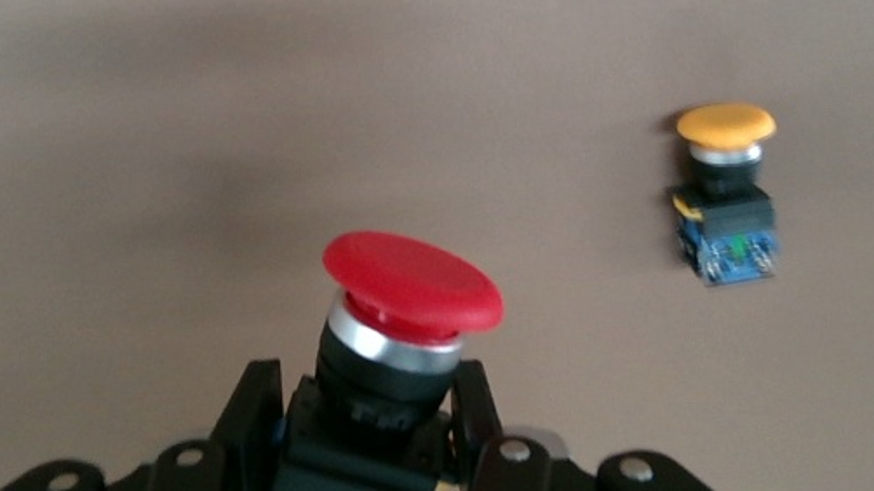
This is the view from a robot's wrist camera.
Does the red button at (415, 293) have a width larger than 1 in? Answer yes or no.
Yes.
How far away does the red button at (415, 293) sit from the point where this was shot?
Approximately 127 mm.
